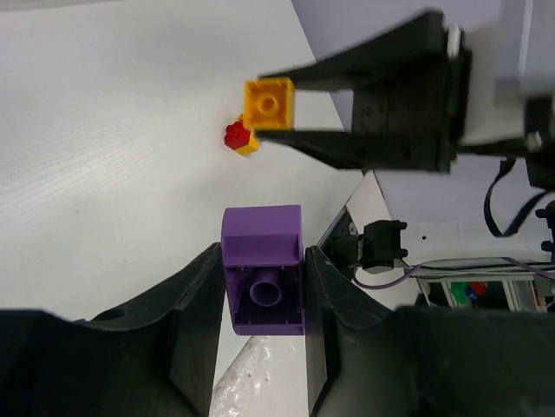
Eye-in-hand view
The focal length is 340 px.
How much jaw opening does the yellow brick near [269, 95] require?
A) 12.4 centimetres
B) 24.1 centimetres
C) 6.4 centimetres
D) 3.3 centimetres
D)
checking depth order, the yellow brick near [269, 95] or the purple brick near [263, 249] nearer the camera?
A) the purple brick
B) the yellow brick
A)
How much is the distance from the purple brick near [263, 249] to the yellow brick near [269, 95]?
A) 22.7 centimetres
B) 12.9 centimetres
B)
